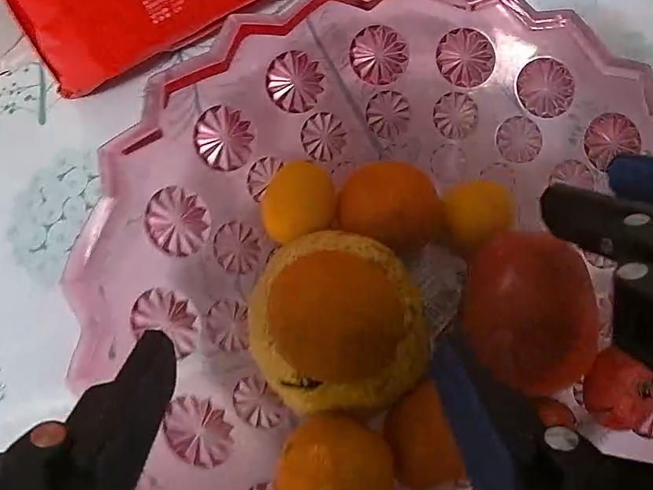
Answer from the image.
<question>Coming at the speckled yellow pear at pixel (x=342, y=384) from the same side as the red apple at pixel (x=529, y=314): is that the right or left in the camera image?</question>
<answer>Right</answer>
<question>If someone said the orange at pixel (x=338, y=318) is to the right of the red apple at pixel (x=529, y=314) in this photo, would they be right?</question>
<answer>No</answer>
